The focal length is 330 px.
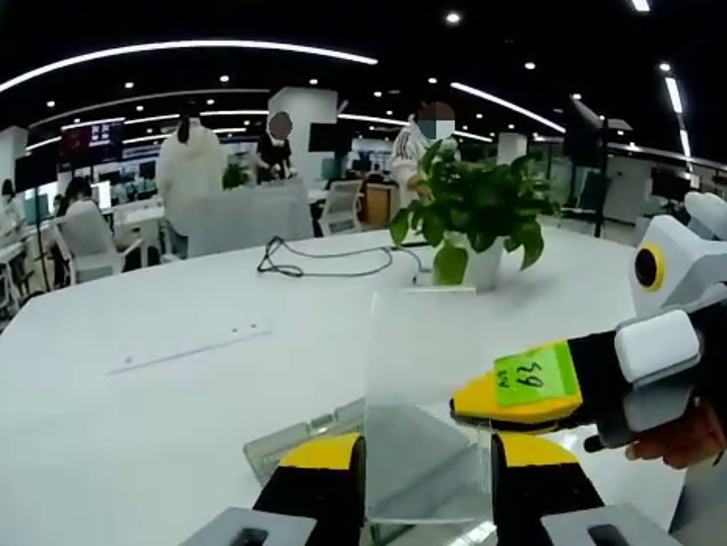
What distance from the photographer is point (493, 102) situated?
4752 mm

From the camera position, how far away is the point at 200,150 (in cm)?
202.0

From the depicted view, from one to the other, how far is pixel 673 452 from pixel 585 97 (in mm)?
5629

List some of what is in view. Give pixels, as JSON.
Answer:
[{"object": "clear divider", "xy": [421, 387]}]

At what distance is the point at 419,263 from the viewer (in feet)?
2.860

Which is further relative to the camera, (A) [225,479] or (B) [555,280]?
(B) [555,280]

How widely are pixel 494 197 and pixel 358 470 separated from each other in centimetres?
58.0

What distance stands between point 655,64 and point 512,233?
4.303 meters

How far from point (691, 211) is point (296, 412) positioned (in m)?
0.395

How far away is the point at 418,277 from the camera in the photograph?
0.771 metres

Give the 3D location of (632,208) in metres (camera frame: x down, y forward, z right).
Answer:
(-1.128, 3.928, 4.236)

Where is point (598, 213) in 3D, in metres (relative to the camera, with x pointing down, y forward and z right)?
(-0.378, 1.566, 1.360)

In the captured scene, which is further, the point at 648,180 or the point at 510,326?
the point at 648,180

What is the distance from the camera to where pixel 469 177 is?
620 millimetres

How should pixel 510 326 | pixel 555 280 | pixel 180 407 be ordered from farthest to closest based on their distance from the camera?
pixel 555 280 → pixel 510 326 → pixel 180 407

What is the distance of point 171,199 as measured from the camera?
1967 millimetres

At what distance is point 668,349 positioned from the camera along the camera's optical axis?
0.247 ft

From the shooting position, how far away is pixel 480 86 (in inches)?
179.71
